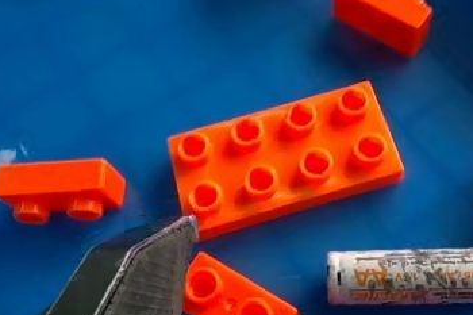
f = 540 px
Measure longest side of the flat eight-stud brick. [centimeters] Round it. Don't use digits. Answer: Six centimetres
Find the true width of the flat eight-stud brick. [centimeters] Round it. Don't use digits. Answer: Three centimetres
Find the distance between the single battery and the camera. [centimeters] Round it. Don't use digits. Answer: Thirteen centimetres
